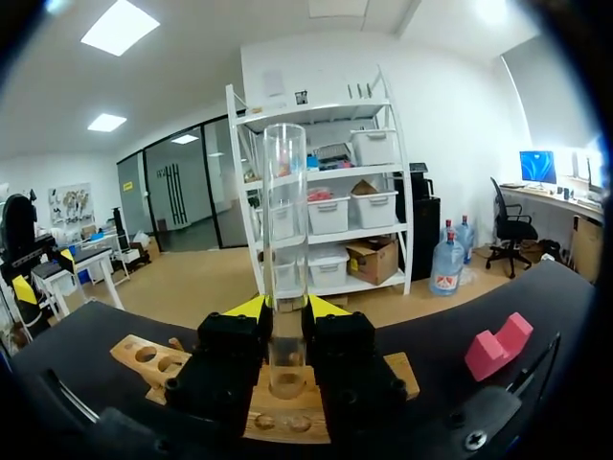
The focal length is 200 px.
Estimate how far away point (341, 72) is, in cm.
148.6
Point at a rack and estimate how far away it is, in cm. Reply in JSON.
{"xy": [339, 117], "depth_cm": 148.8}
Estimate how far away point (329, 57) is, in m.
1.453
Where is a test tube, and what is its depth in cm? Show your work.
Pixel: (285, 224)
Edges: (264, 261), (306, 261)
Apparent span = 306 - 264 = 42 px
Real span ≈ 2.0 cm
Depth = focal length * real span / apparent span = 200 * 2.0 / 42 = 9.5 cm
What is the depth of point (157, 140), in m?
3.170
